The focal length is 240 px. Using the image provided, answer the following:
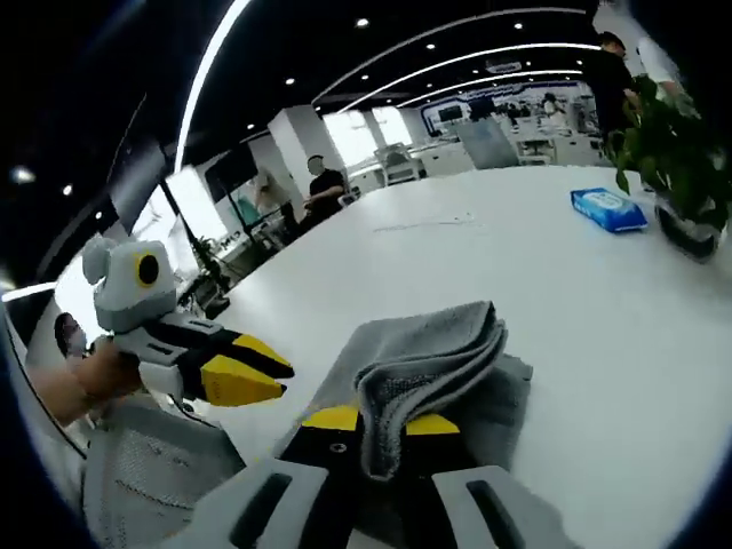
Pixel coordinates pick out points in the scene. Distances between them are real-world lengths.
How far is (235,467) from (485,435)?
0.259 m

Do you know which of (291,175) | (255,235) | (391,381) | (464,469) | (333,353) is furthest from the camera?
(291,175)

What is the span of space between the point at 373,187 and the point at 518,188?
256.1 centimetres

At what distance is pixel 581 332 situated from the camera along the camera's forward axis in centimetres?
17.6

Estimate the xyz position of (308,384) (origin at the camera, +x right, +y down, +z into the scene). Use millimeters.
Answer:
(-80, 111, 264)

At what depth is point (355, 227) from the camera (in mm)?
757

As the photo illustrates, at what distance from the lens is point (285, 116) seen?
276.0 centimetres

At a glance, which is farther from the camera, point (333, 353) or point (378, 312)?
point (378, 312)

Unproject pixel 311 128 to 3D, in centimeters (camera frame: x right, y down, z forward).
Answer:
(-102.6, -260.0, 311.7)

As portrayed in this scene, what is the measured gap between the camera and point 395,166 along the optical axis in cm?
250.1

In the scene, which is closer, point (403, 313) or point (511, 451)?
point (511, 451)

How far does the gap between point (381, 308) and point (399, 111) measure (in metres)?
6.400

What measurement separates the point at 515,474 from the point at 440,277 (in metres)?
0.282

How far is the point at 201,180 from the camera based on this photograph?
279.7 centimetres

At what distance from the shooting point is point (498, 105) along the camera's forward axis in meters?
3.185

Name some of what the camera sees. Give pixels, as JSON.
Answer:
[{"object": "towel", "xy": [429, 353]}]

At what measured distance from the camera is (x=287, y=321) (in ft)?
1.331

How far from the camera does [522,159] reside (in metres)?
1.394
